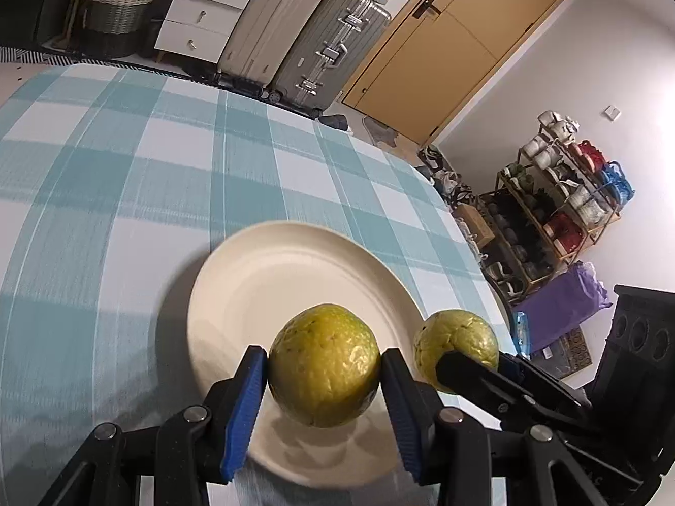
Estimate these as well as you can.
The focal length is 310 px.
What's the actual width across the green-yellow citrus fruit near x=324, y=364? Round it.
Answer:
5 centimeters
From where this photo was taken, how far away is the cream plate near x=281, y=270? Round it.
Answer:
30 centimeters
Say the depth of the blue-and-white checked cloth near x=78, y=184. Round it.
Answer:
22 centimeters
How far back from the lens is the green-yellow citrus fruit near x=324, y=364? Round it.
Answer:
12 centimeters
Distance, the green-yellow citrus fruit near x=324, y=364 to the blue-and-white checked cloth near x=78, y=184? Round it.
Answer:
29 centimeters
